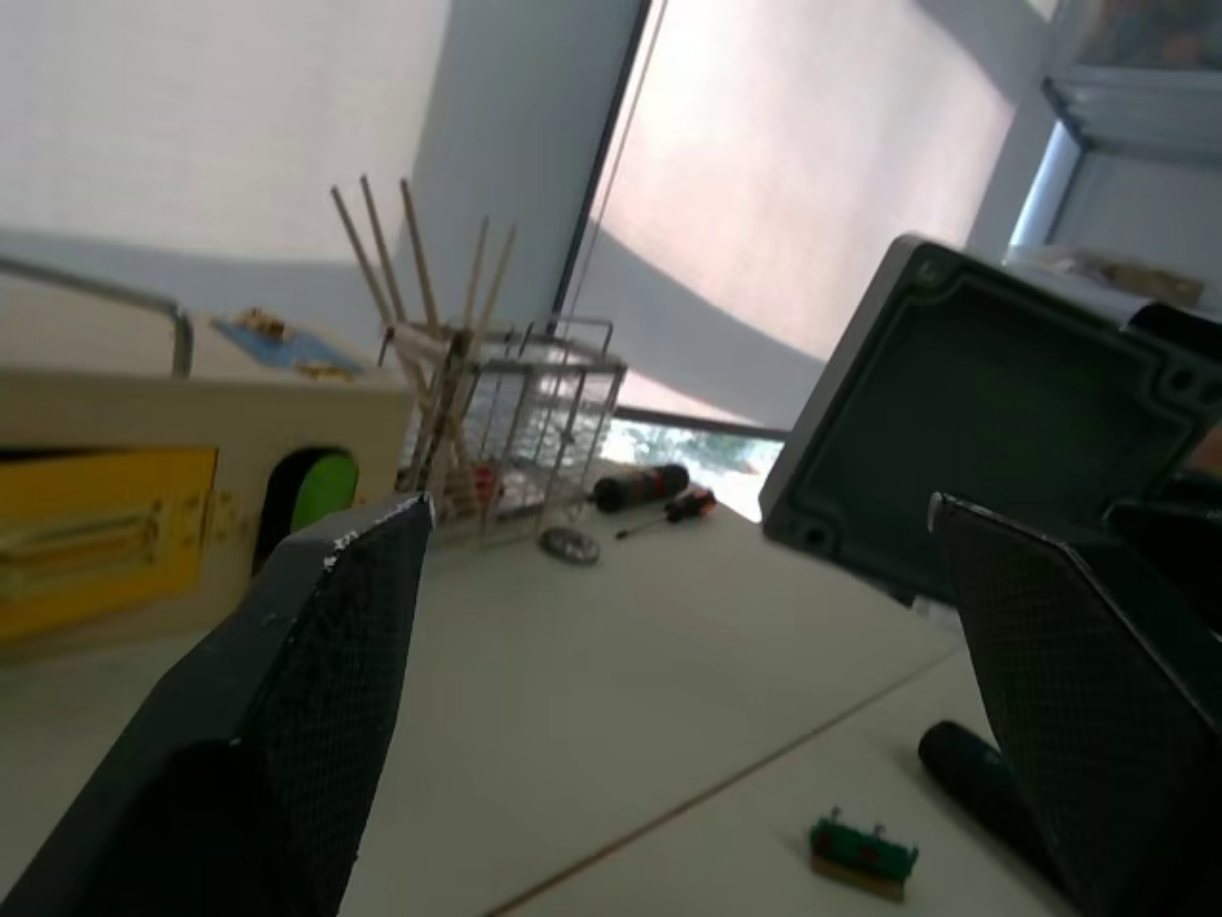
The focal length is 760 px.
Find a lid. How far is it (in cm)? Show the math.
Pixel: (974, 430)
Edge pixels: (829, 363), (1111, 504)
Size in pixels = sqrt((1111 - 829)^2 + (504 - 363)^2) = 315 px
Physical size: about 5.8 cm
Distance = focal length * physical size / size in pixels = 760 * 5.8 / 315 = 14.0 cm
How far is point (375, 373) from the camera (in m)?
0.420
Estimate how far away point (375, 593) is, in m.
0.080
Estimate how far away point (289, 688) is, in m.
0.061
